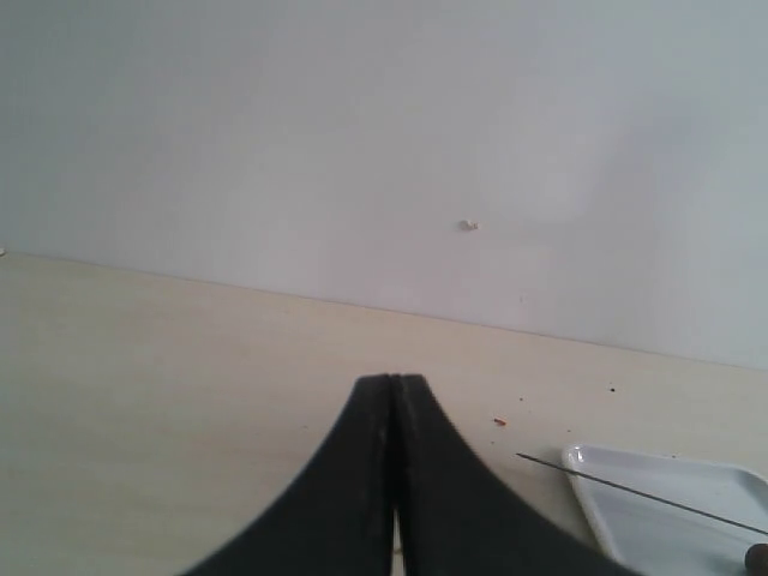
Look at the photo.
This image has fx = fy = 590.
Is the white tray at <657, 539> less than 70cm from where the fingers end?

yes

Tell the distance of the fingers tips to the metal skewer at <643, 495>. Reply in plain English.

approx 44.3cm

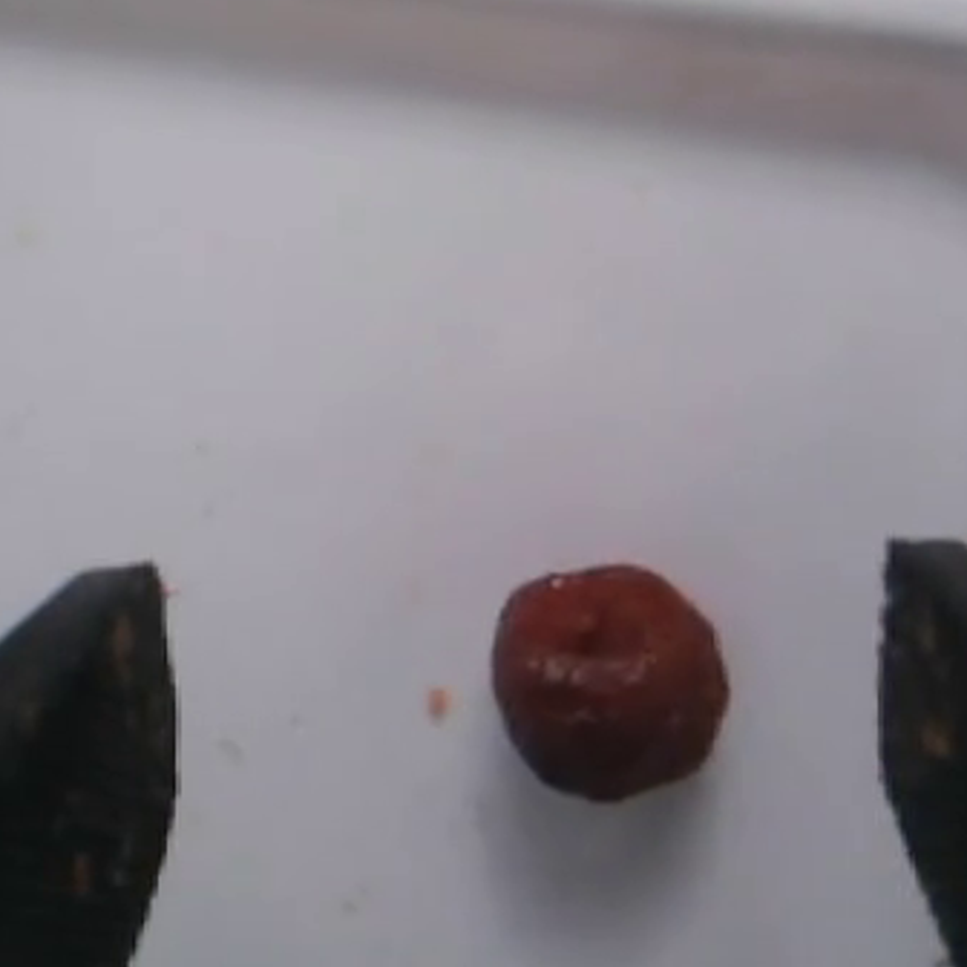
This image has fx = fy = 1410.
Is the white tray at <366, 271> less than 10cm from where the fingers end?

yes

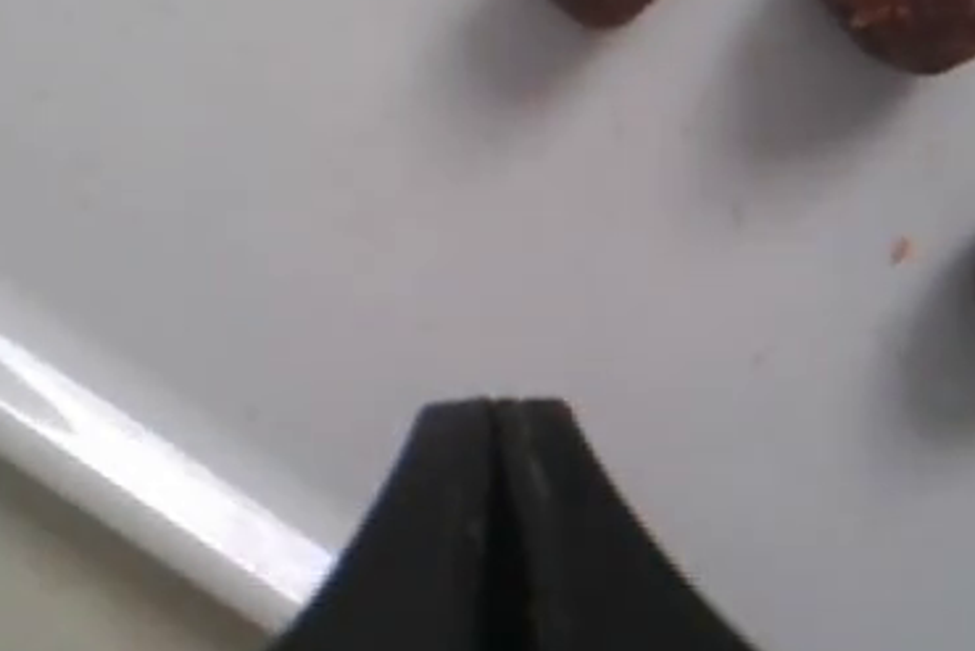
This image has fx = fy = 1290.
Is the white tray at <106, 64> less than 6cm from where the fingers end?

no

